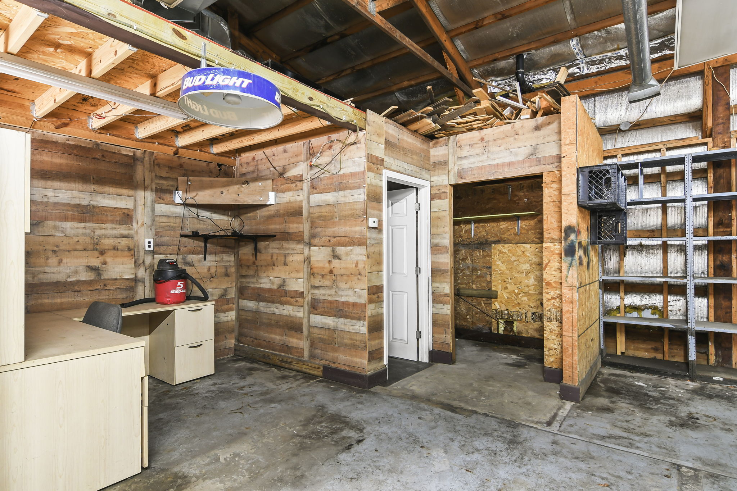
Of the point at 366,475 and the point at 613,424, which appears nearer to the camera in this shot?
the point at 366,475

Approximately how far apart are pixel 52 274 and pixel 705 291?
6752 mm

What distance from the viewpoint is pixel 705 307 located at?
4203mm

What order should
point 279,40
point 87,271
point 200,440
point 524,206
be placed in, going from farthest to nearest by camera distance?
point 524,206
point 279,40
point 87,271
point 200,440

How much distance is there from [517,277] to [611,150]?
198 cm

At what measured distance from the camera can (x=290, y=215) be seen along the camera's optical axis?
163 inches

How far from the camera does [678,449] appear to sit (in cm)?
248

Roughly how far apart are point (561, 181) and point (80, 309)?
4.68 meters

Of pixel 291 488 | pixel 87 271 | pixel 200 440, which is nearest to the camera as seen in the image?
pixel 291 488

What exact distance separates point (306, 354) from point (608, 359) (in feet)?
11.4

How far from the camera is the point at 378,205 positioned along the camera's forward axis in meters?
3.71

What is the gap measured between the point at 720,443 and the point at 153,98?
4751mm

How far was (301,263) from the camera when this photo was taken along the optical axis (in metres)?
4.01

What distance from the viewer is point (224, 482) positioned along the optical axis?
2.10 meters

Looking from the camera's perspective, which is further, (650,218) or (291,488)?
(650,218)

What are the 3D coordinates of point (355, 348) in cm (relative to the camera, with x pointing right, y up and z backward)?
(-12, -99, -357)

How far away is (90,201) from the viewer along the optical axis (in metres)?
3.65

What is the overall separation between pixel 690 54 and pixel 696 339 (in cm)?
313

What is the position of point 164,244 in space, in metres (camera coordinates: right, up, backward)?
(-2.29, 0.02, -4.18)

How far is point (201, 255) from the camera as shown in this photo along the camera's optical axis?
4477 millimetres

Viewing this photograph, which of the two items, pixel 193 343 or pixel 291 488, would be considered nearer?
pixel 291 488

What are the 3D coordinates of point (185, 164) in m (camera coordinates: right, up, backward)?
(-2.18, 0.97, -4.41)

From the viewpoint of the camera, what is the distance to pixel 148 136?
12.1ft
